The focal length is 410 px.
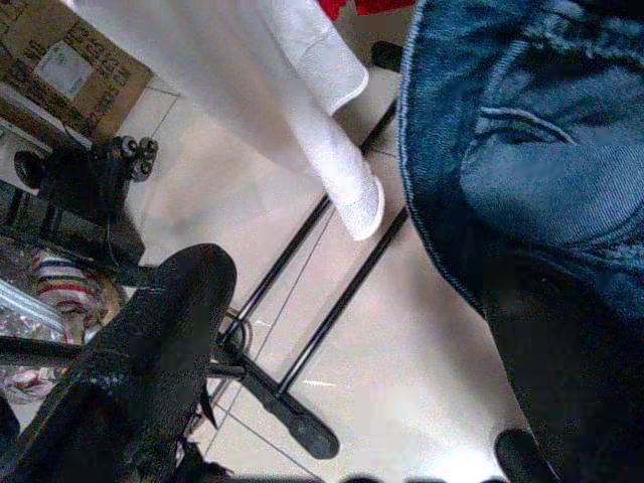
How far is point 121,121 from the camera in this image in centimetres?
104.8

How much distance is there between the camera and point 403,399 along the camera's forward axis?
2.114ft

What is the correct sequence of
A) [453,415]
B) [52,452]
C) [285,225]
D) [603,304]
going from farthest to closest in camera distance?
[285,225], [453,415], [603,304], [52,452]

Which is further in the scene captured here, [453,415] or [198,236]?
[198,236]

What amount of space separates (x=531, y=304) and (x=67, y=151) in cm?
113.0

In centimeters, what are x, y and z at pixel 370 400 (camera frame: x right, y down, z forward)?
(7.3, 25.9, 66.1)

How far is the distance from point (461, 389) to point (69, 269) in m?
0.725

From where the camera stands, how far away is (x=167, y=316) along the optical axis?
0.071 meters

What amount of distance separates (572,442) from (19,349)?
45.0 cm

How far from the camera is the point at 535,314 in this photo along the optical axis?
81mm

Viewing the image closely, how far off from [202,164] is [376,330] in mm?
546

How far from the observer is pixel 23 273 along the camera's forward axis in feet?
2.360

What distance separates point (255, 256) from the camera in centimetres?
82.1

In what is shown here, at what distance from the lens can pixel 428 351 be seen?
649mm

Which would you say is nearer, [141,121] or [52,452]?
[52,452]

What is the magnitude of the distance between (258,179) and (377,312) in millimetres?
379

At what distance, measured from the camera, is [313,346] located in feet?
2.321

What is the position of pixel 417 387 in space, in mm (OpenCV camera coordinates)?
(143, 231, 641)

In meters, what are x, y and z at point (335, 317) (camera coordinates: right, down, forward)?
(0.017, 0.132, 0.706)

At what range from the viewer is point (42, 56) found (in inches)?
34.06

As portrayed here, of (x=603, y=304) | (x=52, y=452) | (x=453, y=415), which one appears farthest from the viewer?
(x=453, y=415)

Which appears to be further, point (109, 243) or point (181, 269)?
point (109, 243)

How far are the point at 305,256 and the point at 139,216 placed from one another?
1.478 feet
